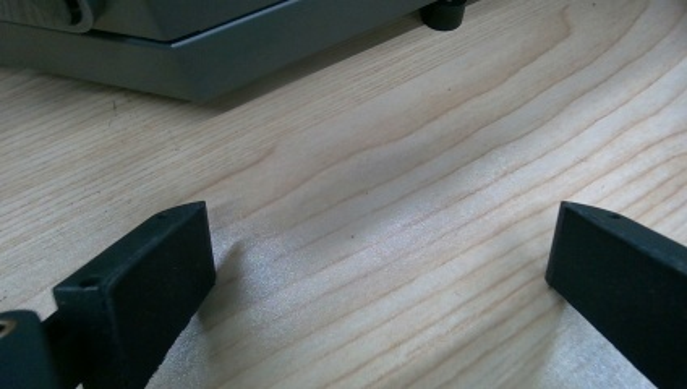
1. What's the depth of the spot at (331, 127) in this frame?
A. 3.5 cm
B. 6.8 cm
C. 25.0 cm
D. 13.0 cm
D
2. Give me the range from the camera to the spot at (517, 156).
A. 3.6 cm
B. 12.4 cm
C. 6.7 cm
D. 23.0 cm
B
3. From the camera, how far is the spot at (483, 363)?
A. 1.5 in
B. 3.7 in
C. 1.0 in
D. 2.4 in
B
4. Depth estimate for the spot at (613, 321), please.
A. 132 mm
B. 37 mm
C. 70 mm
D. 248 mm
C
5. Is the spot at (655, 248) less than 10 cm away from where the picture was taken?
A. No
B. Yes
B
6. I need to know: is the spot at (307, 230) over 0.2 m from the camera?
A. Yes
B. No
B
